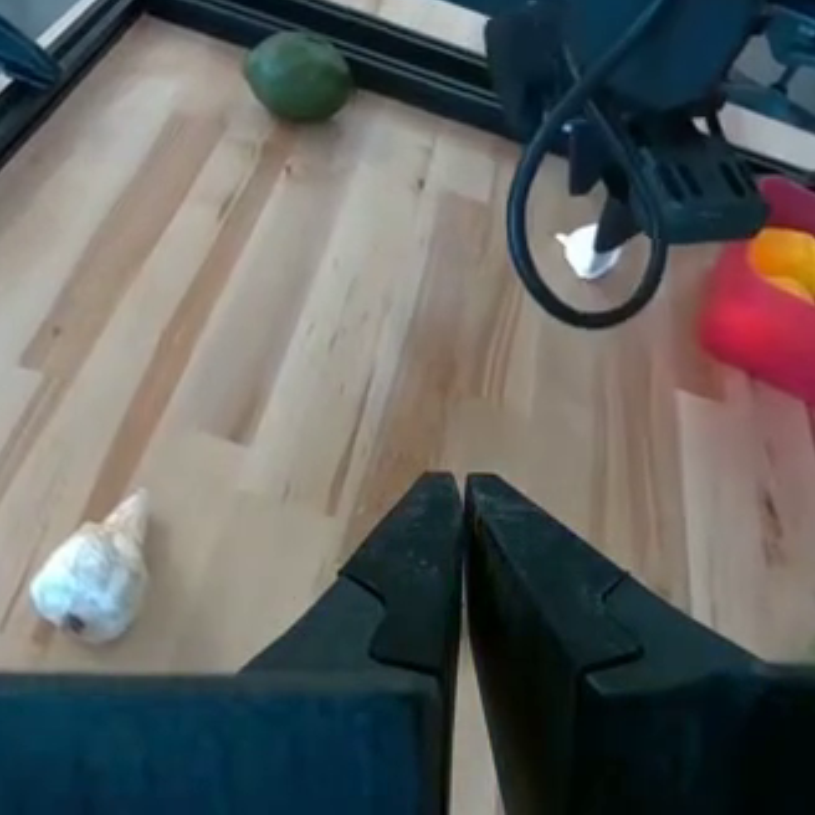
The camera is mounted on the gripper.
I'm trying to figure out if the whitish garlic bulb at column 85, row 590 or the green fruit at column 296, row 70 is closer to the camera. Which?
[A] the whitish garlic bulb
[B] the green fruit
[A] the whitish garlic bulb

